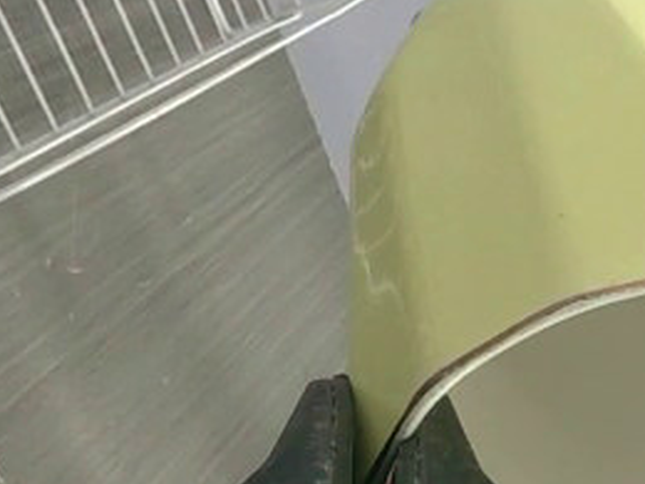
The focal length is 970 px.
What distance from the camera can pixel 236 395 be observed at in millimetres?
584

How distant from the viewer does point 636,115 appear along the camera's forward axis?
0.134m

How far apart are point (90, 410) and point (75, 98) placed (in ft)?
0.535

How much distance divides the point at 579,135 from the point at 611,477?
6.6 centimetres

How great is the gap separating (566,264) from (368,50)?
64.5 cm

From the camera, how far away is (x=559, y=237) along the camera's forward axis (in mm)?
118

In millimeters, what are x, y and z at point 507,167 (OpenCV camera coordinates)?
(26, -10, 133)

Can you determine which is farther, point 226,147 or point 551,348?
point 226,147

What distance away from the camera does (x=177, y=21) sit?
0.607 meters

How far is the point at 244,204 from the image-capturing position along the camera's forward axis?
62.9 cm

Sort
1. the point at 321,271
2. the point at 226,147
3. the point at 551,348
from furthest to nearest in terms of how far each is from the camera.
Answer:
the point at 321,271 > the point at 226,147 > the point at 551,348

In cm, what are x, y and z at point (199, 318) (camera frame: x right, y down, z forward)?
(-7.1, 4.5, 56.9)

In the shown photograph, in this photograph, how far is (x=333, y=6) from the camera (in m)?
0.609

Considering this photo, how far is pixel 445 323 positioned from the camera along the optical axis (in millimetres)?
117

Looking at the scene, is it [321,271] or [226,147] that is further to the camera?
[321,271]

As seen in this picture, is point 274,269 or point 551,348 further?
point 274,269

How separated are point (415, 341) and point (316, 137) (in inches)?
24.10

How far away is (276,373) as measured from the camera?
62.4cm

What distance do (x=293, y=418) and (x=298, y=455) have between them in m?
0.016

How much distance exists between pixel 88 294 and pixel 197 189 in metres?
0.118

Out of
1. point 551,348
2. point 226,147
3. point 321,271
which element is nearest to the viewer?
point 551,348

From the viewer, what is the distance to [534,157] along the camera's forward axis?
0.132 metres

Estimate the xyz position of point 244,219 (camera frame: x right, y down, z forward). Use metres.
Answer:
(-0.049, -0.014, 0.626)
